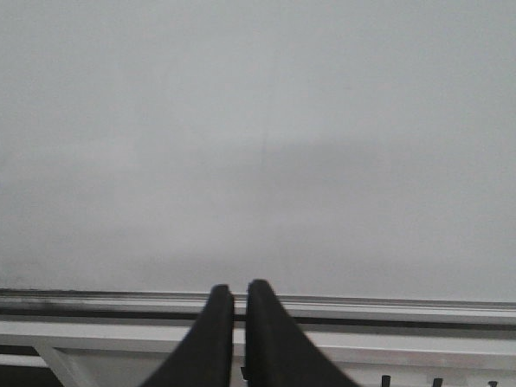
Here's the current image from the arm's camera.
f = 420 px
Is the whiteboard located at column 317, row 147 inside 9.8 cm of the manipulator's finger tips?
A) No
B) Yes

A

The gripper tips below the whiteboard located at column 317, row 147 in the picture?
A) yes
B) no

A

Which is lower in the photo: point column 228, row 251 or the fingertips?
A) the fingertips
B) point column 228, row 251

A

